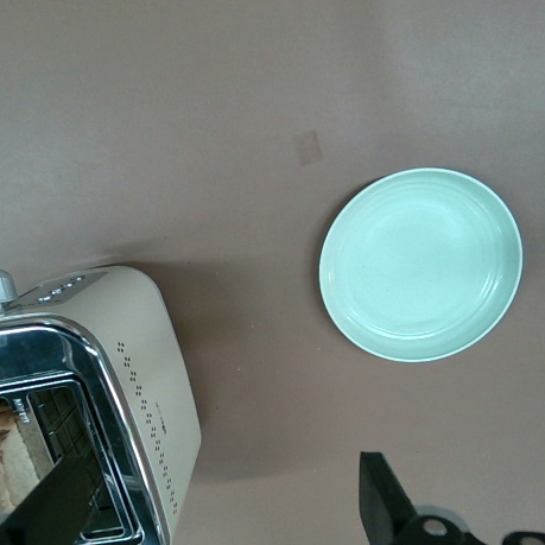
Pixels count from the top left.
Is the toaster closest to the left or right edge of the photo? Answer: left
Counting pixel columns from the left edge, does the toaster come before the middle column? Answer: yes
